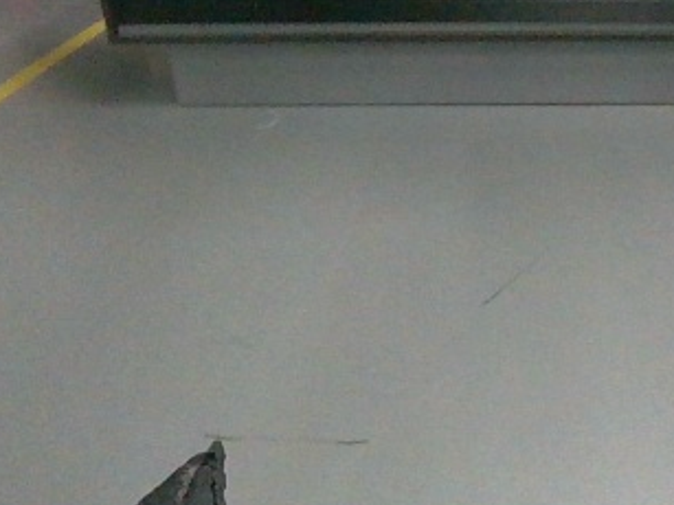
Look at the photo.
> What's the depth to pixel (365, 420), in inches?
Roughly 39.8 inches from the viewpoint.
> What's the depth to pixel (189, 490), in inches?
Roughly 3.7 inches from the viewpoint.
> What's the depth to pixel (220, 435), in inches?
Roughly 40.1 inches from the viewpoint.
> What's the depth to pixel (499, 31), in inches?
Roughly 66.6 inches from the viewpoint.
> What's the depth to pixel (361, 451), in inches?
Roughly 38.1 inches from the viewpoint.
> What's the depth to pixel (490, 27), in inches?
Roughly 66.5 inches from the viewpoint.
